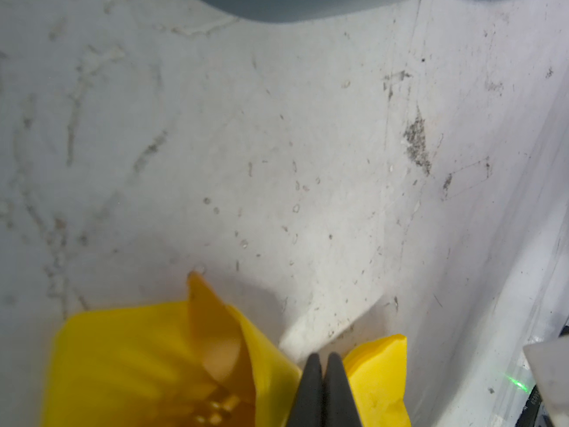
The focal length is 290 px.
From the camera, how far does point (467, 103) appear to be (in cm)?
13.8

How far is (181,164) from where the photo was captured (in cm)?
8.0

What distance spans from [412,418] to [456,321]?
0.195ft

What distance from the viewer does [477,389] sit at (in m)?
0.210

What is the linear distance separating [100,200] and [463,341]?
0.688 feet

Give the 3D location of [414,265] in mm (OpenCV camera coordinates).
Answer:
(65, 24, 139)

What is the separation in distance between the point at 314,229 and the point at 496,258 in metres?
0.162

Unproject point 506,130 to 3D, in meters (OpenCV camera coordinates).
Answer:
(0.139, -0.049, 0.164)

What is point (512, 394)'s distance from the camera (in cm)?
25.9

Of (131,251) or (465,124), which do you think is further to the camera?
(465,124)

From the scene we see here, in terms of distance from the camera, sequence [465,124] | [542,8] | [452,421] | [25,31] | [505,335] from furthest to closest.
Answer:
1. [505,335]
2. [452,421]
3. [542,8]
4. [465,124]
5. [25,31]

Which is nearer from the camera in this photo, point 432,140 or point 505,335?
point 432,140

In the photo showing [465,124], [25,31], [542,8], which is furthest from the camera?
[542,8]

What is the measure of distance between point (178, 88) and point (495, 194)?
0.614ft

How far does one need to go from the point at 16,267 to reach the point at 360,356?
11.0 centimetres

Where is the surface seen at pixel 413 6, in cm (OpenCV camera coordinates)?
(5.2, -7.7, 10.9)

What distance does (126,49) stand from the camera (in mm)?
70

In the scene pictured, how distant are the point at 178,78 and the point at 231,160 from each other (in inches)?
0.89

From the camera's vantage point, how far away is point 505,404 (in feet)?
0.820

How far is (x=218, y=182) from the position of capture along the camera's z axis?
0.085 m

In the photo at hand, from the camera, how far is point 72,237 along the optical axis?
0.239 ft

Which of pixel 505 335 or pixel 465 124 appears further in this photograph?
pixel 505 335

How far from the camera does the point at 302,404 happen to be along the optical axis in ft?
0.240
